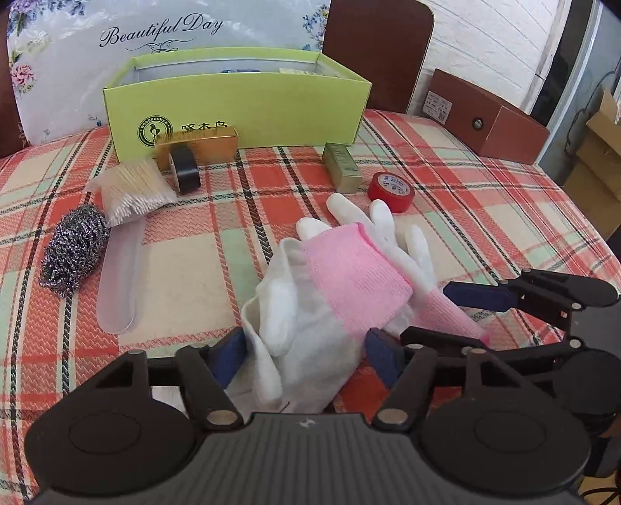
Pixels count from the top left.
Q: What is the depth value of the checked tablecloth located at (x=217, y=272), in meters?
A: Around 0.188 meters
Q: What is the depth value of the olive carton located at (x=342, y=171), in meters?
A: Around 0.259 meters
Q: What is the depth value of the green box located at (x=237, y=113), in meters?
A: Around 0.252 meters
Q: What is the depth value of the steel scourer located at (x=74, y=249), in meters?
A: Around 0.141 meters
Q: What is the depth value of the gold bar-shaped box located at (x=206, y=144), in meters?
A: Around 0.245 meters
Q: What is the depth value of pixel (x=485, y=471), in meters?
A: Around 0.036 meters
